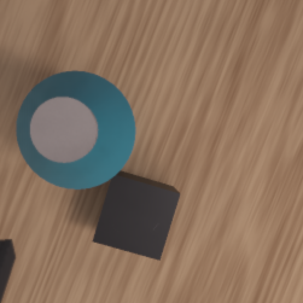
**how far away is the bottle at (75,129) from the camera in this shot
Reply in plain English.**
Maybe 226 mm.

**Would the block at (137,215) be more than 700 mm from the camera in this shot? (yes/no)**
no

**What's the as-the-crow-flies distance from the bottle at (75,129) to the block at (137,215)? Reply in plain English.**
The distance is about 161 mm.

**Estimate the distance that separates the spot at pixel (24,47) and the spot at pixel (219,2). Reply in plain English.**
Looks like 170 mm.

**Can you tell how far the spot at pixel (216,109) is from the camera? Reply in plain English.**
About 429 mm from the camera.

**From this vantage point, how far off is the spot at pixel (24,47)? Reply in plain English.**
The depth is 419 mm.

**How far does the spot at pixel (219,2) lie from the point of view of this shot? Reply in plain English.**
It's 426 mm away.

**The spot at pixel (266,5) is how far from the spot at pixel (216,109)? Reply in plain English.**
Close to 100 mm.

